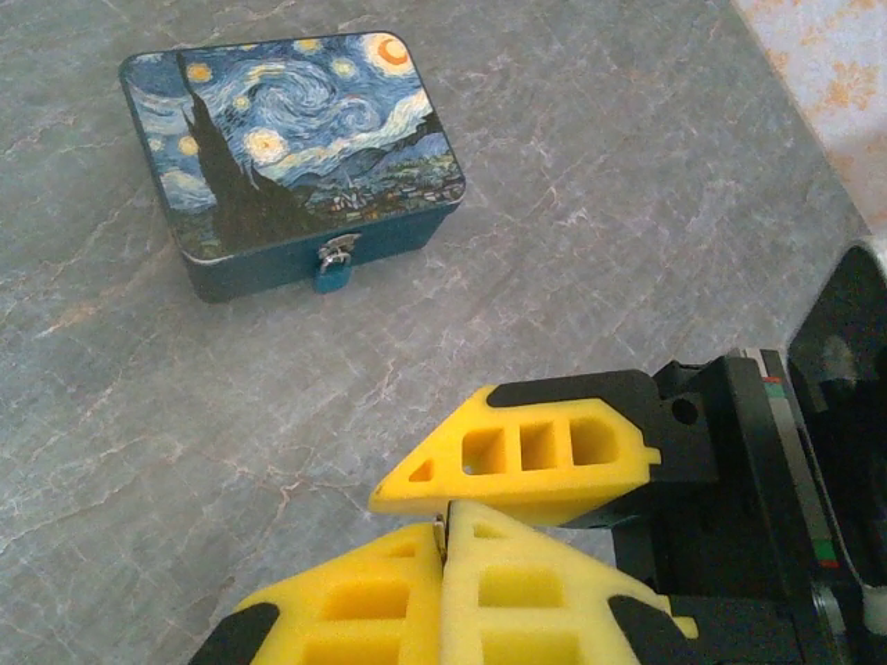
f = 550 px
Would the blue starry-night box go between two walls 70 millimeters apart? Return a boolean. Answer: False
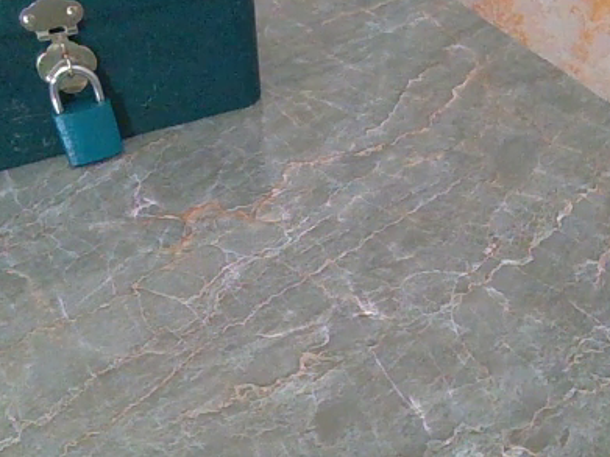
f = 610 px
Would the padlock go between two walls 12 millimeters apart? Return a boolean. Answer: False
